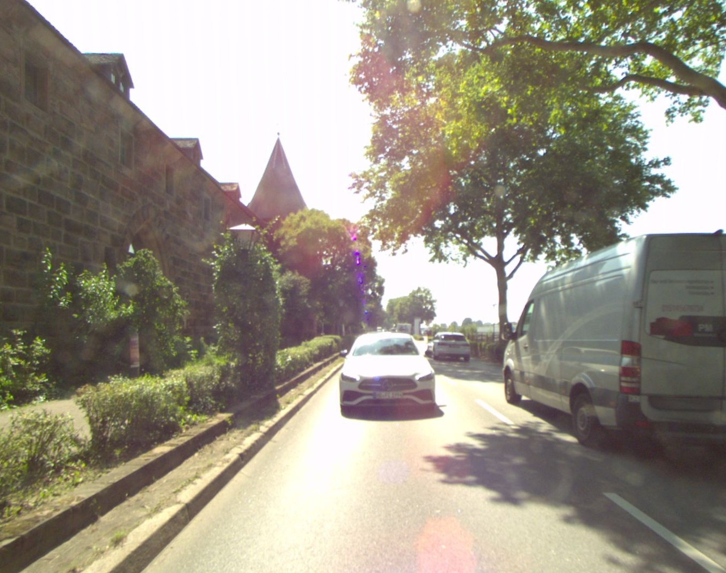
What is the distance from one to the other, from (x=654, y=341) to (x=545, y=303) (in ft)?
11.2

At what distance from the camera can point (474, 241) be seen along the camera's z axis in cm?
3870

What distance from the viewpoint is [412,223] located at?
2973cm

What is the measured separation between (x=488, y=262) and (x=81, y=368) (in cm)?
2607

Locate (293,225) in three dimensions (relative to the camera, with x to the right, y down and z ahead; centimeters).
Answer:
(-574, -495, 4140)

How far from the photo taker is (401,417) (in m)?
8.99

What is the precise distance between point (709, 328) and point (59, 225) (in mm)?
14548

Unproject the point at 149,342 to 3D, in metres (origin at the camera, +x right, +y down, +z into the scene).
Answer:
(-5.96, 1.60, 13.65)

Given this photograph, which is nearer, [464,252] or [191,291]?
[191,291]

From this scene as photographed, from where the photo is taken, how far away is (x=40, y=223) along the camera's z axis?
41.5 feet

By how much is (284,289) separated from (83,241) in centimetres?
1524

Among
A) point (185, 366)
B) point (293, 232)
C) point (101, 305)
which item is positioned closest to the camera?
point (101, 305)

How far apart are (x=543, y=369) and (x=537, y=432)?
1.00 metres

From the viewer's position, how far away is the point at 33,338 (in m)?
10.6

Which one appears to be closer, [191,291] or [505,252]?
[191,291]

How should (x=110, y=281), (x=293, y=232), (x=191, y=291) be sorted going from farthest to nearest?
(x=293, y=232)
(x=191, y=291)
(x=110, y=281)

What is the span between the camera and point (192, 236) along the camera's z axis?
23.0 meters

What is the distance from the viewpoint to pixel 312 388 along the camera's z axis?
12362mm

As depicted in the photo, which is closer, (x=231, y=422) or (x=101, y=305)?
(x=231, y=422)

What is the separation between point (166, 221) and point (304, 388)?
11.1 metres

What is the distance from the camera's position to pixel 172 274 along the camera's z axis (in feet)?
67.2

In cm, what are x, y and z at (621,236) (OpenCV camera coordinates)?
(1427, -269, 2718)

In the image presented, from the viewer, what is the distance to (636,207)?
81.4 feet
